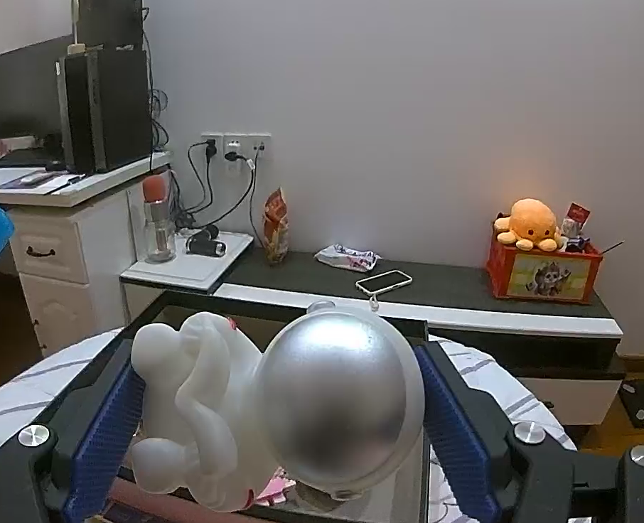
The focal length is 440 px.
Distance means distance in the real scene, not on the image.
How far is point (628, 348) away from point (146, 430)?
1.818 meters

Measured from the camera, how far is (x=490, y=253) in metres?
1.344

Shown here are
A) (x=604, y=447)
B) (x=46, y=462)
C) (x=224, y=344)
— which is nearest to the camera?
(x=46, y=462)

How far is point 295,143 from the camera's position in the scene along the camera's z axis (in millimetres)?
1330

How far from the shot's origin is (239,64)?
1.255m

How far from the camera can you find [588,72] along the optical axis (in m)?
1.069

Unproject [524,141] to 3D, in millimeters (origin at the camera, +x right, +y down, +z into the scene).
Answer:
(623, -352, 1197)

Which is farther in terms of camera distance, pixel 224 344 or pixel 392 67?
pixel 392 67

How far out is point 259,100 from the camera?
1292 millimetres

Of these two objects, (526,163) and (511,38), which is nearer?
(511,38)

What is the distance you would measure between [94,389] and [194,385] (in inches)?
0.88

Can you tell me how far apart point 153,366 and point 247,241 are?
4.438 ft

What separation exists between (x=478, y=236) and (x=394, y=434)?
1344 millimetres

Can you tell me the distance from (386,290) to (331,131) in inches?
19.86

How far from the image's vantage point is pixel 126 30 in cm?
110.0

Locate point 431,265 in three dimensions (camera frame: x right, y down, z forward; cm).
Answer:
(35.0, 1.5, 137.9)

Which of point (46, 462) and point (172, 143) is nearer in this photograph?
point (46, 462)

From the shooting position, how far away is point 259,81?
1.269m

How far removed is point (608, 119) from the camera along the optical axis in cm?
110.8

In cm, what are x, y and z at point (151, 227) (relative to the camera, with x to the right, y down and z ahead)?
(-50.0, -9.9, 122.5)

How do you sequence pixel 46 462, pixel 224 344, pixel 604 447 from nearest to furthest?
pixel 46 462, pixel 224 344, pixel 604 447

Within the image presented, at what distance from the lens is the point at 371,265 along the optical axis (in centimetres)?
132.9

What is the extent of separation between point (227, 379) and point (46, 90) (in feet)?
5.215
